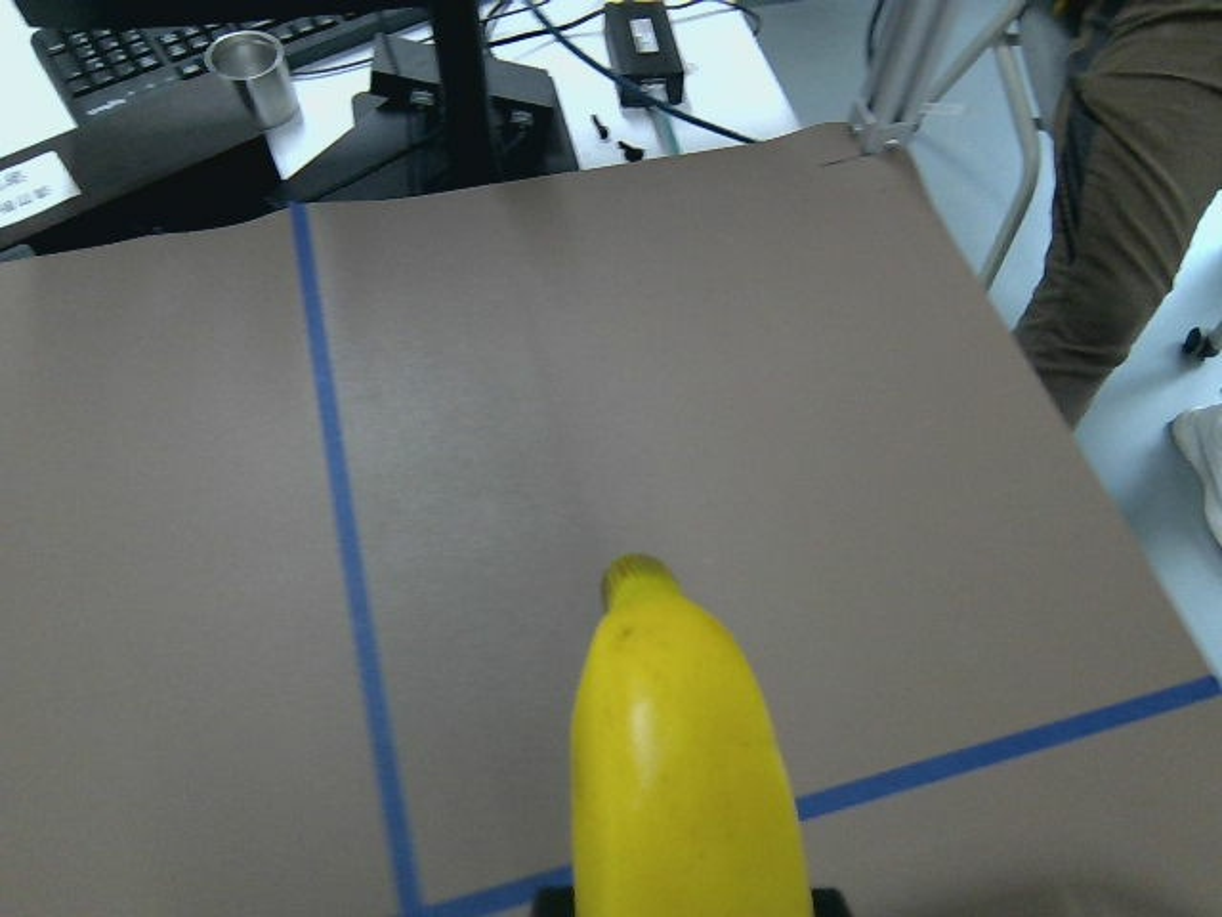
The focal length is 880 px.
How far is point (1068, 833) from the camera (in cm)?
39.7
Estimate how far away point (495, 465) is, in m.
0.47
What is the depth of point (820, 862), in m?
0.39
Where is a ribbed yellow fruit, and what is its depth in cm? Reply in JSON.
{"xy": [684, 816], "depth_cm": 13.3}
